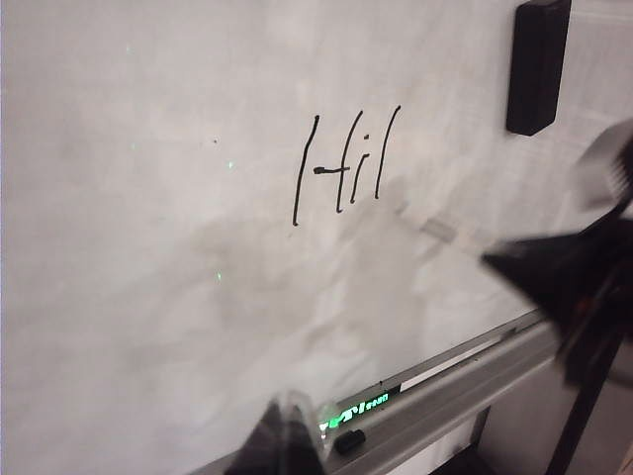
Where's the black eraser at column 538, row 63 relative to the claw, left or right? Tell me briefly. Looks like right.
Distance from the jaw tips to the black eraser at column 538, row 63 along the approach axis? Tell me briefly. Roughly 37.8 cm.
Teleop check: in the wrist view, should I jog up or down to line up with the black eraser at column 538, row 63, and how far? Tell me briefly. Move 1.9 cm up.
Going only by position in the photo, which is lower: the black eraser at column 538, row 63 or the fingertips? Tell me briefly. In the photo, the fingertips appear lower than the black eraser at column 538, row 63.
